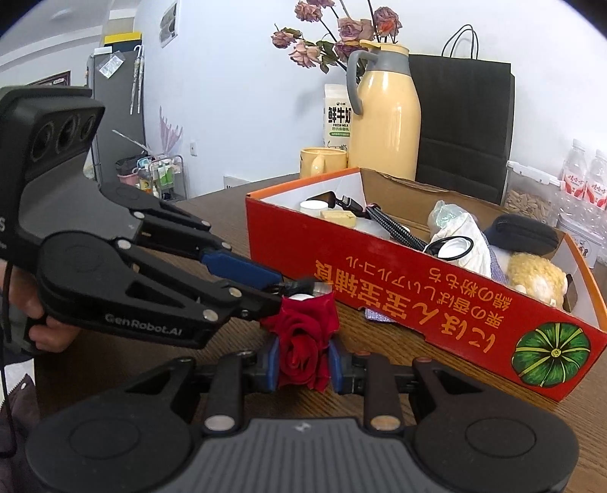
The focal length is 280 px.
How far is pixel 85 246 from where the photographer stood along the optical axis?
9.6cm

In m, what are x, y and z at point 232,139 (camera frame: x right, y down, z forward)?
(-0.333, -0.636, 1.193)

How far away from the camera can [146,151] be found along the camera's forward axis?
219.1 cm

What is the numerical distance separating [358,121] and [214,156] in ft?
3.725

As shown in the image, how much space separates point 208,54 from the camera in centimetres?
108.5

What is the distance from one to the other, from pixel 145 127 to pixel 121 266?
2816mm

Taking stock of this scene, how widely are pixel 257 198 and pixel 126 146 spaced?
2.739 metres

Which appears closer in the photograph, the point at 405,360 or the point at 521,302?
the point at 521,302

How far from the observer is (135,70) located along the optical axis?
179.7 cm

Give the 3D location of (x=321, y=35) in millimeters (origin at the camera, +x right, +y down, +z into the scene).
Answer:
(59, -764, 658)

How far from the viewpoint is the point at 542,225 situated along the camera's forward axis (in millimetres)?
185

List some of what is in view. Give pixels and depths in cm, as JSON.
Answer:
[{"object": "table", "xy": [357, 332], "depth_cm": 20.8}]

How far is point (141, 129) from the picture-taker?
2.152 meters

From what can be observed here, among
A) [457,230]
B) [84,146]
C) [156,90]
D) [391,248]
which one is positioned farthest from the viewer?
[156,90]

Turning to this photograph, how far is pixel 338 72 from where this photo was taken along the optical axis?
2.273 ft

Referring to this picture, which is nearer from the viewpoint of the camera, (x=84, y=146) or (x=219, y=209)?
(x=84, y=146)

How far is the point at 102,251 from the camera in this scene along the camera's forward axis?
0.334 ft

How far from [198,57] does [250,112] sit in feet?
2.154
